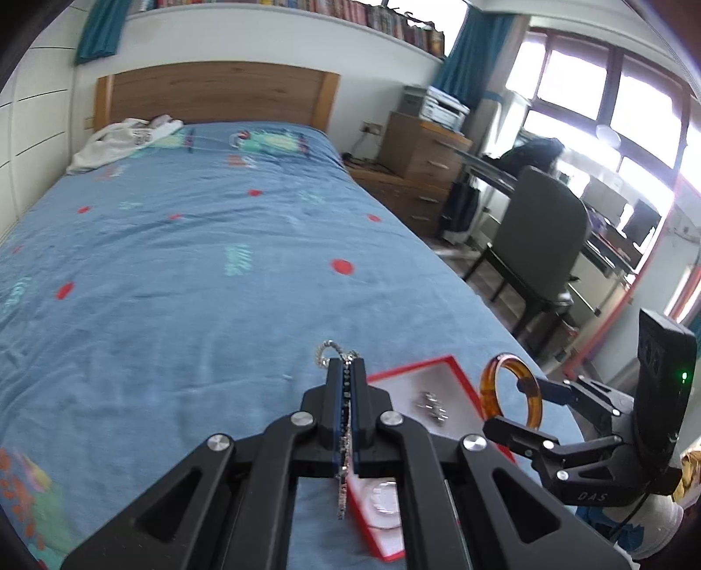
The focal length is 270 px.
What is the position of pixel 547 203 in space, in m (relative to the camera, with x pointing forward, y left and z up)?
(0.760, -0.751, 0.344)

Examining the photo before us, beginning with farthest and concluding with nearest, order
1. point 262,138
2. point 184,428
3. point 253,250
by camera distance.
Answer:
point 262,138, point 253,250, point 184,428

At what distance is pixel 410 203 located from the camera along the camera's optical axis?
1751 millimetres

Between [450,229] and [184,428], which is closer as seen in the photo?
[184,428]

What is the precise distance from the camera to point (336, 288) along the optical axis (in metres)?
0.469

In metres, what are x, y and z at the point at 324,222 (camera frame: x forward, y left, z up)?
(0.660, 0.056, 0.181)

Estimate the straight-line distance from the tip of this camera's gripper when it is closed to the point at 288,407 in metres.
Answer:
0.189

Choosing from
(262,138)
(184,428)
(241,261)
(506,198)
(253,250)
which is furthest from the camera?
(506,198)

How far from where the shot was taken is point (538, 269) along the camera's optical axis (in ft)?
2.861

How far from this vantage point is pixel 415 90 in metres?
1.394

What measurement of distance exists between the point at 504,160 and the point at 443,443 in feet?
5.087

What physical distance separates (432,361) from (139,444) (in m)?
0.381

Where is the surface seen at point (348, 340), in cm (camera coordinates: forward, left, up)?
(38.6, -0.3, -6.5)

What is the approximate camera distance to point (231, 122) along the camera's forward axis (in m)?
1.100

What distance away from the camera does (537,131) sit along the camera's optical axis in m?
1.401

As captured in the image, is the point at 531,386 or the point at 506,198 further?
the point at 506,198

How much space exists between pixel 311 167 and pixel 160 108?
3.516 feet

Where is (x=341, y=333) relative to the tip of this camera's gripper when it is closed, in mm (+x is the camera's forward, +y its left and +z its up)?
(262, 9, -22)

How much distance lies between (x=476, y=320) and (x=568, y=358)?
132.4 centimetres

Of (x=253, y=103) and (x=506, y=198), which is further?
(x=506, y=198)

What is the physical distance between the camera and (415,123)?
142.5cm

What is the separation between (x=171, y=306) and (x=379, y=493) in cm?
36.8

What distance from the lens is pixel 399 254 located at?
0.630m

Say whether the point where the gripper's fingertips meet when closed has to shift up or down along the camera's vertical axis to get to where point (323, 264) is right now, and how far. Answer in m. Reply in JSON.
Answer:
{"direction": "up", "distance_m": 0.094}

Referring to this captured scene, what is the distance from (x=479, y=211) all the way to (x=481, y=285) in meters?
0.545

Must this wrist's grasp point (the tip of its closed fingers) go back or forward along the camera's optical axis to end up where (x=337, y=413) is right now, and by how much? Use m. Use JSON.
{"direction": "back", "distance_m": 0.050}

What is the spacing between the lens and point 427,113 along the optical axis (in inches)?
55.53
